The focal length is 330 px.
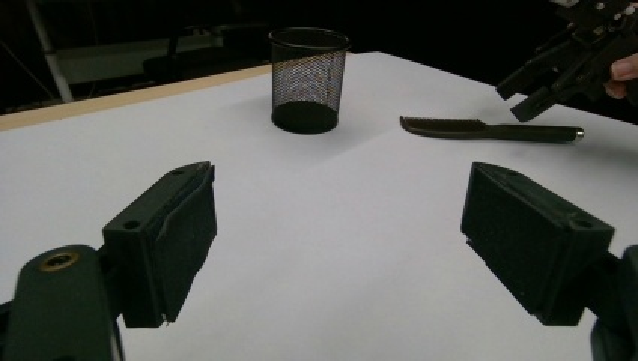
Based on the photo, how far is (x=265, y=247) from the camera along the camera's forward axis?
237 mm

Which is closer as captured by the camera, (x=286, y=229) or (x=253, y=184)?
(x=286, y=229)

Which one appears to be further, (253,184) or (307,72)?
(307,72)

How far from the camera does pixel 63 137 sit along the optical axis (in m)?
0.335

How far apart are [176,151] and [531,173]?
0.376 m

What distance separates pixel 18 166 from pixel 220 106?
0.698 feet

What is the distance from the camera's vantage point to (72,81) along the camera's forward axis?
138.8 cm

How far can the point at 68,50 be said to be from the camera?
1.319 m

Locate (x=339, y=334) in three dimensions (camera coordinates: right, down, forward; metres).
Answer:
(0.012, 0.089, 0.188)

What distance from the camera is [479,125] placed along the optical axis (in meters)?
0.410

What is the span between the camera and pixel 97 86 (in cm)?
149.9

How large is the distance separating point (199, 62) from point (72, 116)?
88.9cm

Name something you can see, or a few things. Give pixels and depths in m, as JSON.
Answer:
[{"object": "comb", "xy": [482, 130], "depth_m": 0.404}]

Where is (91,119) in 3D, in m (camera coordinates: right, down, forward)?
(-0.261, -0.070, 0.371)

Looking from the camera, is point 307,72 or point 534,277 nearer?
point 534,277

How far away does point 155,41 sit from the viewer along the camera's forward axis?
1.522m

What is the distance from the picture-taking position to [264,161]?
32.7 centimetres

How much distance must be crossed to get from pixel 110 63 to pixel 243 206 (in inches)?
61.23
